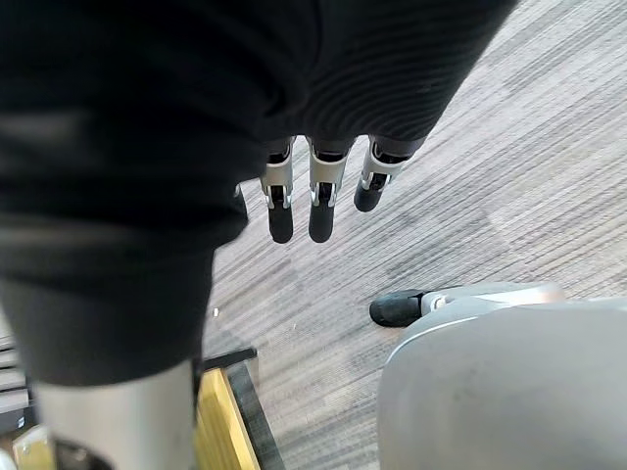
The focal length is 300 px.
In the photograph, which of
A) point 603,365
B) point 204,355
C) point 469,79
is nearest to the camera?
point 603,365

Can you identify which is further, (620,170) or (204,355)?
(204,355)

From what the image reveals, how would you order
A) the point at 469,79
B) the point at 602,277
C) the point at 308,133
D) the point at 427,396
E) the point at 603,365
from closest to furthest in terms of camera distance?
the point at 308,133 < the point at 603,365 < the point at 427,396 < the point at 602,277 < the point at 469,79

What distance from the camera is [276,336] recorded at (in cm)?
66.4

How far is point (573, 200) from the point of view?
45.1 centimetres

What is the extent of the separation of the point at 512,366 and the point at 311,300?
20.06 inches

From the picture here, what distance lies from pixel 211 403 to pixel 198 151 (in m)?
0.664

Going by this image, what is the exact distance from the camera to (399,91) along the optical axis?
67 millimetres

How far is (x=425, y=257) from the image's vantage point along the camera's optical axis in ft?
1.770

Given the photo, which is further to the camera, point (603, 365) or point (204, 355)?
point (204, 355)

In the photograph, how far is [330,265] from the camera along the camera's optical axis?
0.623 metres

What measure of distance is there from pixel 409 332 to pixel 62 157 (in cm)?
19.1

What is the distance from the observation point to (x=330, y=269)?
2.040ft

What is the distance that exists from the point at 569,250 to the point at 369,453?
481 millimetres

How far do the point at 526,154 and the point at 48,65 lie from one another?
61.5 cm

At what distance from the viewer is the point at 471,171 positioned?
1.704 feet

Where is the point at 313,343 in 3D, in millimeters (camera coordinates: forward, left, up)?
(622, -17, -201)

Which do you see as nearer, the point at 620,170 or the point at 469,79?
the point at 620,170

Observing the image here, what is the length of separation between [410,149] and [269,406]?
0.674m

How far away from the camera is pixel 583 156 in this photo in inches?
17.78

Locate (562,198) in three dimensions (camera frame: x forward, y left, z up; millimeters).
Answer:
(457, -401, 77)

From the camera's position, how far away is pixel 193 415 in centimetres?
6.5

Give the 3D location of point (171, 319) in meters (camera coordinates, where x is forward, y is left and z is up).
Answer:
(0.053, 0.024, -0.013)
